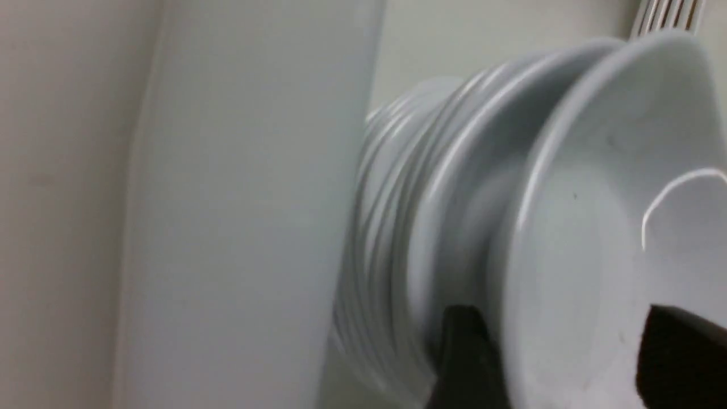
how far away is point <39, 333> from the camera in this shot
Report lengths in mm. 177 mm
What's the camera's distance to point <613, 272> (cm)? 17.2 cm
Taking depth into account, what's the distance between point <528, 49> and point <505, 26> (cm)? 2.0 cm
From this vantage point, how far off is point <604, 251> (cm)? 17.0 cm
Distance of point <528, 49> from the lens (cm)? 29.3 cm
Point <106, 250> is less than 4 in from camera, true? No
